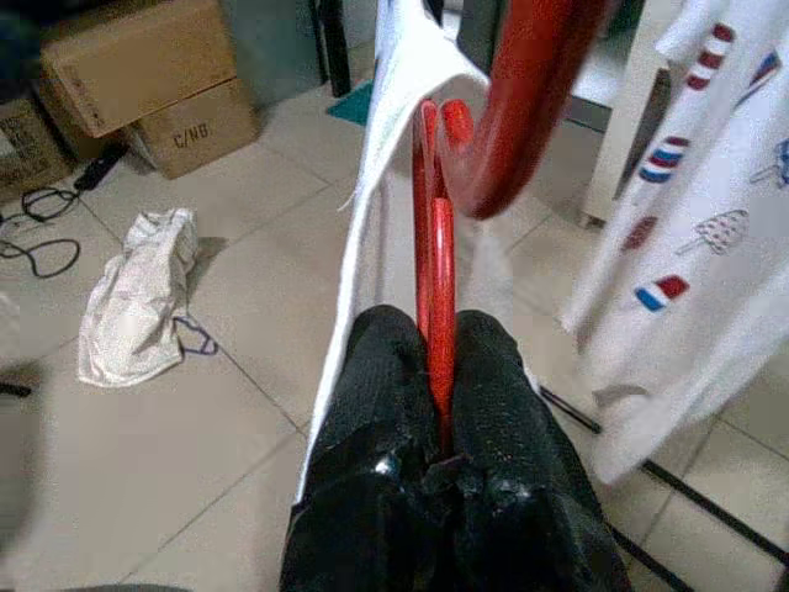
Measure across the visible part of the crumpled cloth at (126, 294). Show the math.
Actual size ≈ 20.9 cm
Endpoints: (92, 290), (184, 303)
Size in the image = √((184 − 92)² + (303 − 290)²) = 93 px
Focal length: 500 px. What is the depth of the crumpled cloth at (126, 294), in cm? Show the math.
Depth = focal length × actual size / size in the image = 500 × 20.9 / 93 = 112.4 cm
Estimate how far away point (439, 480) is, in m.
0.060
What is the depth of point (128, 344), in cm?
100.2
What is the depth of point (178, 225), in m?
1.095
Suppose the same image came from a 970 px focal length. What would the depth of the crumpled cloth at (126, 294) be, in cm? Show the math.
Depth = focal length × actual size / size in the image = 970 × 20.9 / 93 = 218.0 cm
